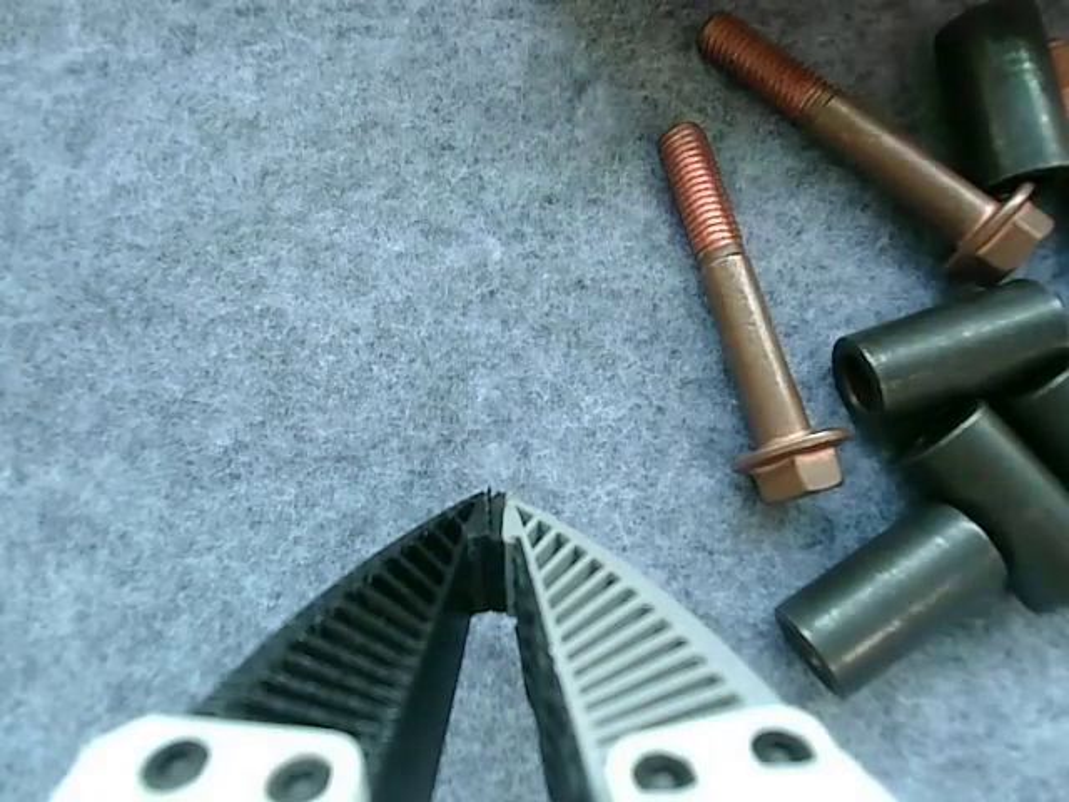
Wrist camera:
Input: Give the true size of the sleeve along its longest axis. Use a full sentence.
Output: At its longest, the sleeve measures roughly 3.3 centimeters.
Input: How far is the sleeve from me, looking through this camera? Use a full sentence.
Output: Along the camera's viewing axis, the sleeve is 11.6 centimeters out.
